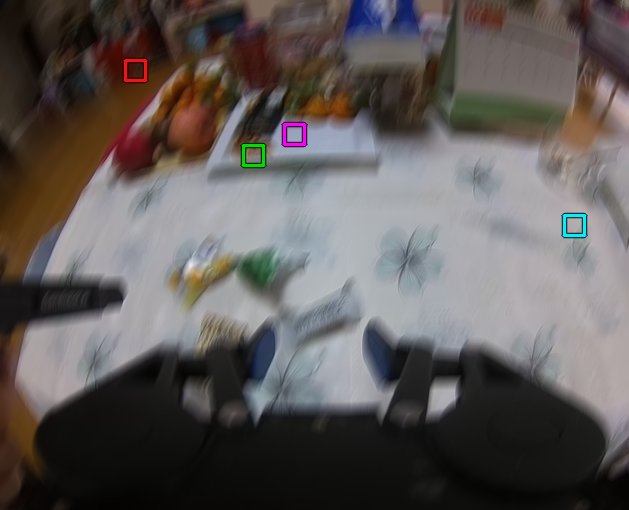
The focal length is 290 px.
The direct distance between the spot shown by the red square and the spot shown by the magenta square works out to 104.9 inches.
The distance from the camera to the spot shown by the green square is 15.6 inches.
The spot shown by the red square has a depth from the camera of 73.7 inches.
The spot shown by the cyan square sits 11.9 inches from the camera.
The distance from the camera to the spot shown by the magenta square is 17.2 inches.
